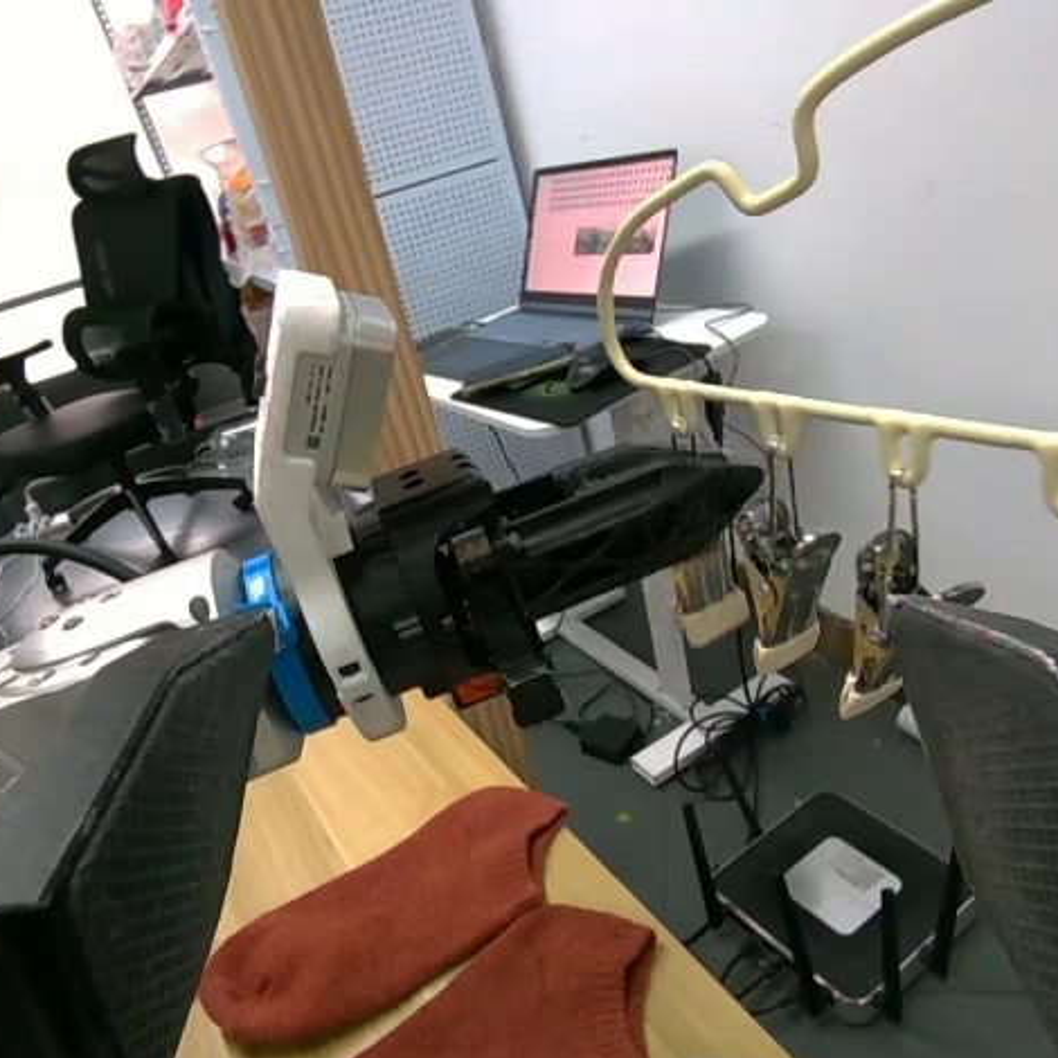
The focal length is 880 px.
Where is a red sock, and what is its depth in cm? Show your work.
Pixel: (338, 955)
Edges: (219, 1024), (561, 824)
Apparent size = √((561 − 219)² + (1024 − 824)²) = 396 px
Real size ≈ 18.3 cm
Distance from the camera = focal length × real size / apparent size = 880 × 18.3 / 396 = 40.7 cm
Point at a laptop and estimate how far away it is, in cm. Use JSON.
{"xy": [584, 201], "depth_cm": 136.6}
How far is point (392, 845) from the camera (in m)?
0.460
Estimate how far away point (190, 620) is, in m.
0.225
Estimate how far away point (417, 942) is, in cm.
41.3
